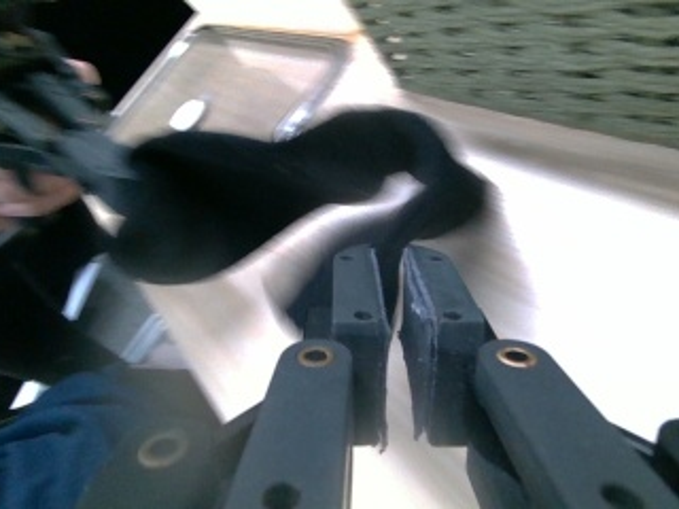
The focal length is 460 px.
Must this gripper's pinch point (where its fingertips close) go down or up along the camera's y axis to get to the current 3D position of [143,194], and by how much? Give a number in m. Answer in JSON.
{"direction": "up", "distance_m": 0.029}

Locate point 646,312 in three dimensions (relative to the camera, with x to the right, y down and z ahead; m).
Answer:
(0.098, 0.019, 0.145)

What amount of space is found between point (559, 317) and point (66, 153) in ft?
0.681

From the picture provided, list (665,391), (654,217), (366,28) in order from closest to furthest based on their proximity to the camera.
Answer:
1. (665,391)
2. (654,217)
3. (366,28)

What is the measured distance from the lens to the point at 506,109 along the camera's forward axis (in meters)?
0.212

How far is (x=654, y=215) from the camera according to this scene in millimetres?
157

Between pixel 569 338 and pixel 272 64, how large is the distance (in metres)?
0.314

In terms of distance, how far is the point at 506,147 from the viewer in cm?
20.6

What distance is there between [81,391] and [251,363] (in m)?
0.211

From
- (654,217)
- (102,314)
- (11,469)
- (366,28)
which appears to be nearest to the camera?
(654,217)

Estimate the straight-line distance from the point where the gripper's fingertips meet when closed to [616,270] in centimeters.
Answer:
9.4

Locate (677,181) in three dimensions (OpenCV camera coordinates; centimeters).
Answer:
(11.8, -2.6, 15.7)

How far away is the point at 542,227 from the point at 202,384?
0.182 metres

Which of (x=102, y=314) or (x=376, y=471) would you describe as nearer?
(x=376, y=471)

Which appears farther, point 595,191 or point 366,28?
point 366,28

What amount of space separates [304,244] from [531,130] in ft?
0.410

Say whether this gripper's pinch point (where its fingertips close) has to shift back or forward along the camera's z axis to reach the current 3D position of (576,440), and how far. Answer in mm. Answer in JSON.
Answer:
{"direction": "back", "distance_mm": 62}

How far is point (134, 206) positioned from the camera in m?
0.176

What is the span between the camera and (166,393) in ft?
1.110

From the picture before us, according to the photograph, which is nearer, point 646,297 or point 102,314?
point 646,297

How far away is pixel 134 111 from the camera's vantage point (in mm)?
511

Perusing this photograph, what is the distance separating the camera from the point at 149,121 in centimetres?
46.6

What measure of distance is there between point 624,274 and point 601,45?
0.076m

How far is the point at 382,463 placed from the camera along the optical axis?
0.557 ft

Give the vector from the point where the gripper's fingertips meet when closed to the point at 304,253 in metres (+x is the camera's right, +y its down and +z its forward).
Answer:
(-0.029, -0.007, 0.135)

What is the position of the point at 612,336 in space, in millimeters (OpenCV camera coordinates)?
(88, 26, 147)

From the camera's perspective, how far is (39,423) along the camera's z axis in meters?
0.337
